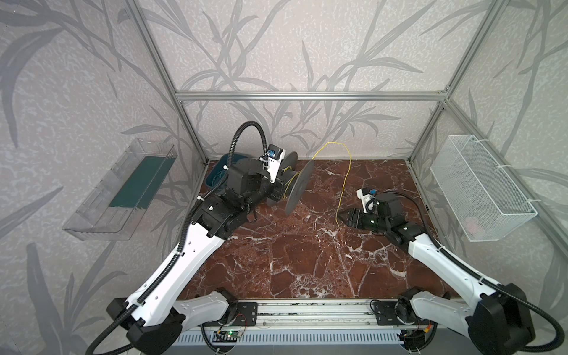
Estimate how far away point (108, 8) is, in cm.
65.3
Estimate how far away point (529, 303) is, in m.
0.388
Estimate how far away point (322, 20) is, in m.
0.773
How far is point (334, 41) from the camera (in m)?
0.824
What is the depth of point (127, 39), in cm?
72.1
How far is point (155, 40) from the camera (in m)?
0.809
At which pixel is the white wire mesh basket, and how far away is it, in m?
(484, 202), 0.647 m
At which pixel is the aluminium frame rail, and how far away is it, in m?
(181, 97), 0.959 m
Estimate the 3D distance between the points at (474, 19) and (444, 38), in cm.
9.6
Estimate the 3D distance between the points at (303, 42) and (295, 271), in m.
0.880
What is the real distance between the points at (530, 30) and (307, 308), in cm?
112.0
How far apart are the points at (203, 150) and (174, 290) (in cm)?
94.5
